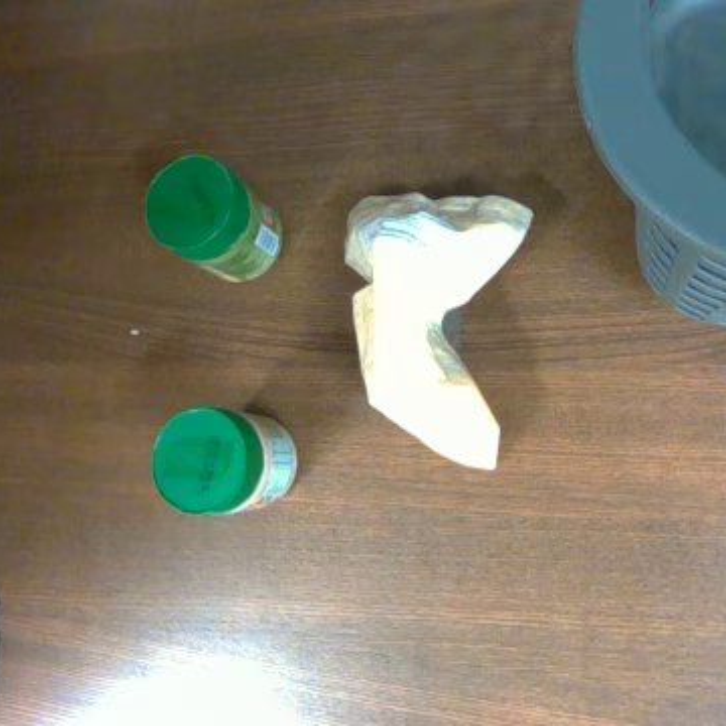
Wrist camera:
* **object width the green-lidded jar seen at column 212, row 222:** 61 millimeters.
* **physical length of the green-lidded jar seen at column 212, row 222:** 96 millimeters.
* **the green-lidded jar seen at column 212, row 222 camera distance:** 426 millimeters.
